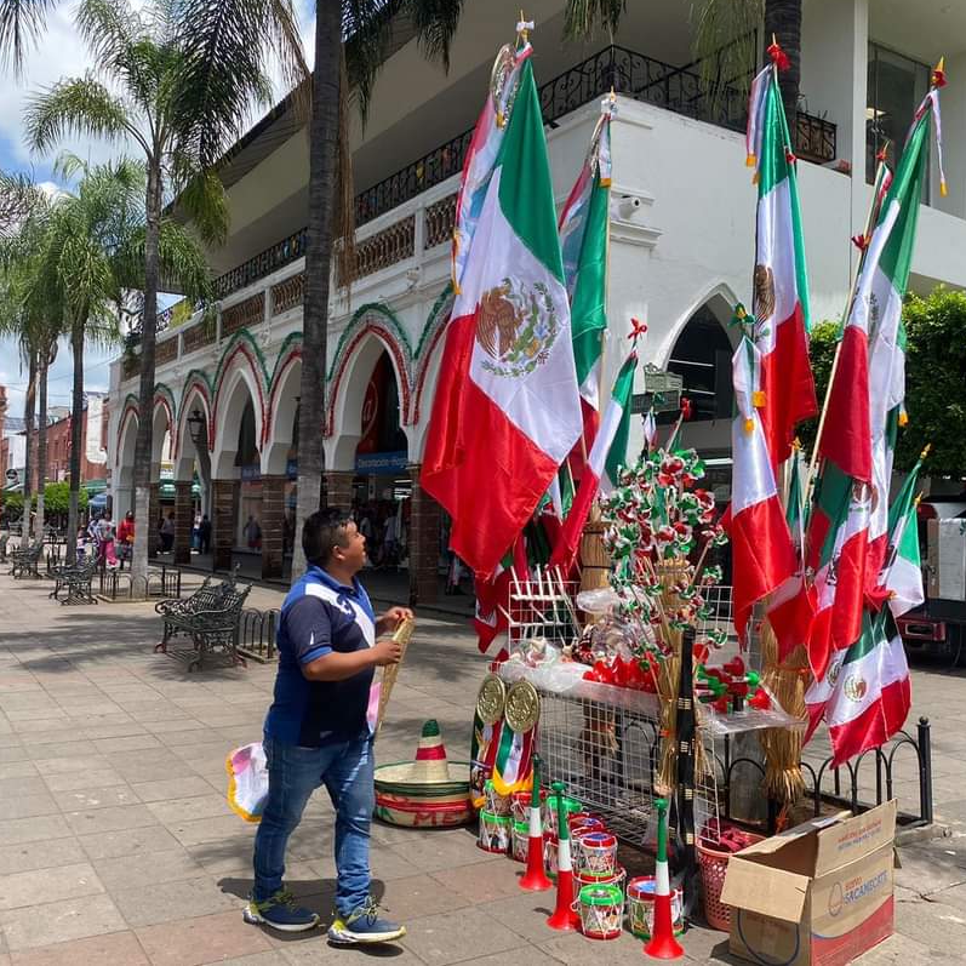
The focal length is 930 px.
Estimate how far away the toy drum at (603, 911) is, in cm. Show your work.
Endpoints: (600, 882), (600, 939)
Actual span ≈ 24.4 cm
Span in the image = 939 − 882 = 57 px
Depth = focal length × actual span ÷ span in the image = 930 × 24.4 ÷ 57 = 398.1 cm
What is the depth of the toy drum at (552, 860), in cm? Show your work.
Endpoints: (553, 832), (553, 882)
Actual span ≈ 24.3 cm
Span in the image = 882 − 832 = 50 px
Depth = focal length × actual span ÷ span in the image = 930 × 24.3 ÷ 50 = 452.0 cm
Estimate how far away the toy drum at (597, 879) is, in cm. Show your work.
Endpoints: (576, 882), (626, 876)
Actual span ≈ 22.2 cm
Span in the image = √((626 − 576)² + (882 − 876)²) = 50 px
Depth = focal length × actual span ÷ span in the image = 930 × 22.2 ÷ 50 = 412.9 cm
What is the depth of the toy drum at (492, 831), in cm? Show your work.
Endpoints: (493, 811), (493, 853)
Actual span ≈ 22.3 cm
Span in the image = 853 − 811 = 42 px
Depth = focal length × actual span ÷ span in the image = 930 × 22.3 ÷ 42 = 493.8 cm
